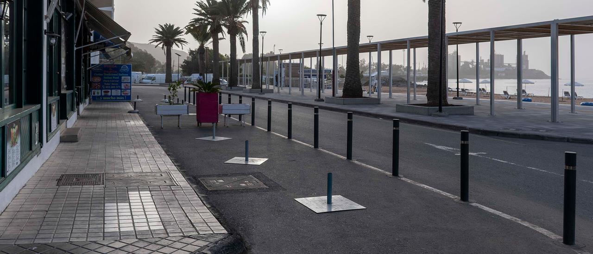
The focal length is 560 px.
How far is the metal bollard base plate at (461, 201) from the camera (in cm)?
717.6
